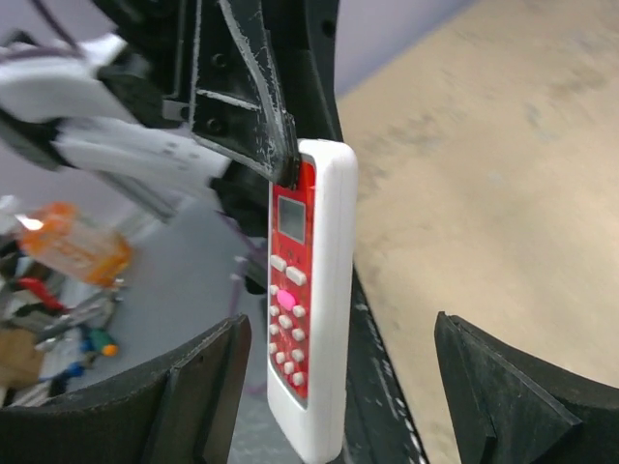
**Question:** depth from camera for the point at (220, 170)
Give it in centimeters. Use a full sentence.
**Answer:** From the lens, the point at (220, 170) is about 44.8 centimetres away.

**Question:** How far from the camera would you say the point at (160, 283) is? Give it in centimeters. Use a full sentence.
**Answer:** In camera coordinates, the point at (160, 283) has a depth of 68.5 centimetres.

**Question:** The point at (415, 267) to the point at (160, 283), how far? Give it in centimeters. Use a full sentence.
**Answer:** The segment joining the point at (415, 267) and the point at (160, 283) has a length of 43.1 centimetres.

